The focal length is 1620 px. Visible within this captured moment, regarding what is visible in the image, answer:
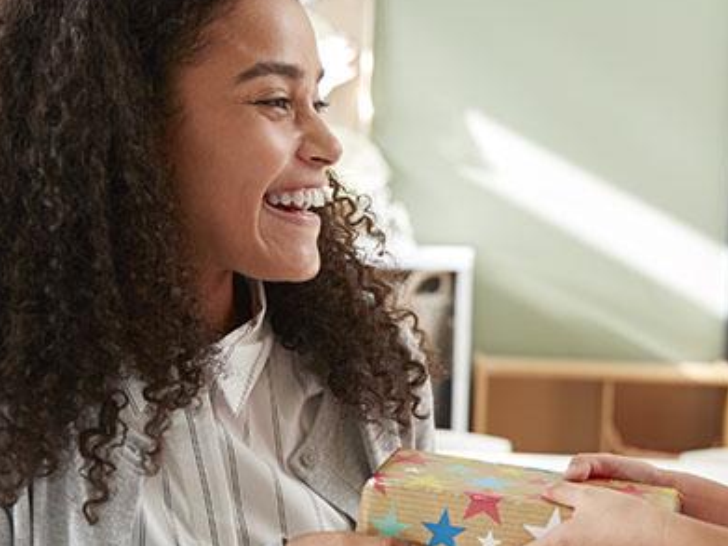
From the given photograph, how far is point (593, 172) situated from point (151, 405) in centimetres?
254

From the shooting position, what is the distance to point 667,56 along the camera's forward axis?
3625 mm

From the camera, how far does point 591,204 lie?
3686 mm

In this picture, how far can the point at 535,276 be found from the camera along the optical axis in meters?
3.71

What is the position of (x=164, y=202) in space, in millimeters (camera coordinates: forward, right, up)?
(1254, -149, 54)

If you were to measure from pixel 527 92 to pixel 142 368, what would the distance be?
251 centimetres

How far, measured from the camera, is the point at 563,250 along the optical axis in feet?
12.1

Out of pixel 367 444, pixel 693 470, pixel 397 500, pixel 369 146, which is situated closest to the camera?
pixel 397 500

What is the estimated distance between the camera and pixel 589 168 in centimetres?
367

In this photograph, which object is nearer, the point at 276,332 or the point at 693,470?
the point at 276,332

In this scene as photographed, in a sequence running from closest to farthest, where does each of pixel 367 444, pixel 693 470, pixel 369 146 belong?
pixel 367 444, pixel 693 470, pixel 369 146

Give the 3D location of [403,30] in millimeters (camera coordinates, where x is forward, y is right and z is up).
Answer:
(3628, 88, 541)

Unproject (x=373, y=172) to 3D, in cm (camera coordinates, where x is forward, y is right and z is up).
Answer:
(361, 2, 22)

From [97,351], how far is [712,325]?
2.68 meters

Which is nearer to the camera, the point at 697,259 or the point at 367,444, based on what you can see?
the point at 367,444

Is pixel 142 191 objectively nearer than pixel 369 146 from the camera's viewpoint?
Yes

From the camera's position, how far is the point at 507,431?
12.3 ft

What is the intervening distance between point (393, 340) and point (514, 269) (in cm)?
225

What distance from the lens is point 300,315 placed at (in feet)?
4.69

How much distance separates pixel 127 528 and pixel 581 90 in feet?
8.50

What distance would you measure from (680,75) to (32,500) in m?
2.67

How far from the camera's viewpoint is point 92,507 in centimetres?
119

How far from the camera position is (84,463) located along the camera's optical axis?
3.94 feet
